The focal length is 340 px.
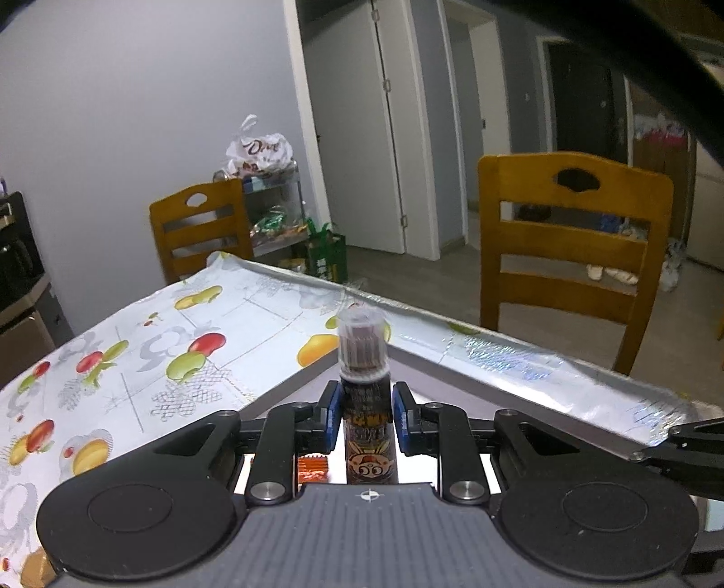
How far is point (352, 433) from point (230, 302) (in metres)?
0.409

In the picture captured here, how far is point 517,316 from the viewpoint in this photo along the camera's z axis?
1.639 metres

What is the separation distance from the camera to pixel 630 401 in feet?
0.622

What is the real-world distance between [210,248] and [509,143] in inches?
109.72

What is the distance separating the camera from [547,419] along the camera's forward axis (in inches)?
7.45

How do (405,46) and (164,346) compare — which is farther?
(405,46)

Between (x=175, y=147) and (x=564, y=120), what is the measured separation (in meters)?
3.704

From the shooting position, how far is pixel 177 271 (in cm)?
120.5

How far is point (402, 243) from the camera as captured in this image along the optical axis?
2593 mm

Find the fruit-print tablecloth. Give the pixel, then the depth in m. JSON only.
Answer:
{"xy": [135, 343], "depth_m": 0.412}

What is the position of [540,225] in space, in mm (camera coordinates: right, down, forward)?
(338, -169, 605)

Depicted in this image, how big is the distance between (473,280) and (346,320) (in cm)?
210.4

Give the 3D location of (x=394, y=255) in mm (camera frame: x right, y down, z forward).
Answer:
(179, -425, 2642)

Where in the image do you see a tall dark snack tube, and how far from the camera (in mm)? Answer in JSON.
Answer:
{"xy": [368, 434], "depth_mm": 129}

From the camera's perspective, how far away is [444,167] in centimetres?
225.6

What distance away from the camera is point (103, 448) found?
0.238 meters

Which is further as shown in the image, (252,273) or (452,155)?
(452,155)

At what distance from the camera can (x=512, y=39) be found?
233.5 centimetres

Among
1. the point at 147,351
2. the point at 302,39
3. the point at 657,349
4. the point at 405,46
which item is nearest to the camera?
the point at 147,351
